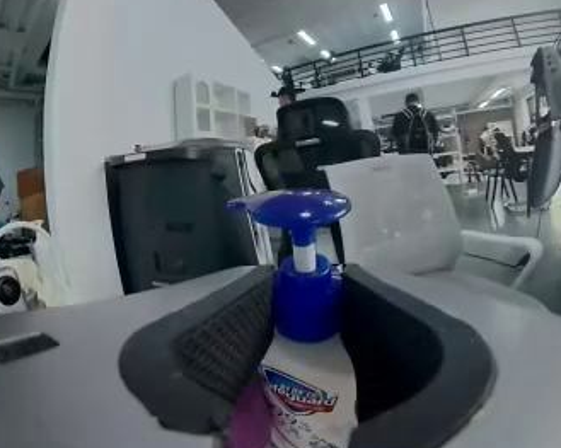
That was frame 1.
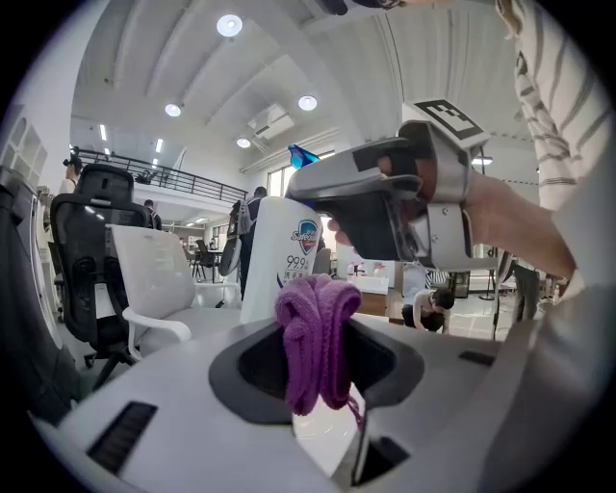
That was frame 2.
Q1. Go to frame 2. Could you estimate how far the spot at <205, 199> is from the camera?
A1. Approx. 4.5 m

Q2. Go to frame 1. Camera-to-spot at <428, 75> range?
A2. Approx. 4.1 m

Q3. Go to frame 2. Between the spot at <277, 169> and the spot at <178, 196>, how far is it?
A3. Approx. 3.9 m

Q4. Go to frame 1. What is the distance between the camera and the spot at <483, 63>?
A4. Approx. 3.4 m

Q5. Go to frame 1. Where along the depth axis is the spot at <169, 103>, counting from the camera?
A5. Approx. 2.2 m

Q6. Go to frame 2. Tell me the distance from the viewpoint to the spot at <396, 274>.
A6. Approx. 3.5 m

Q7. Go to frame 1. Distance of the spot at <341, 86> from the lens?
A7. Approx. 4.9 m

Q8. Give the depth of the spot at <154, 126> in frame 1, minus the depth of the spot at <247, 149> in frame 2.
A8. -3.3 m

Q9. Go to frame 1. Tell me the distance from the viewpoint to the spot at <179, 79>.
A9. Approx. 2.2 m

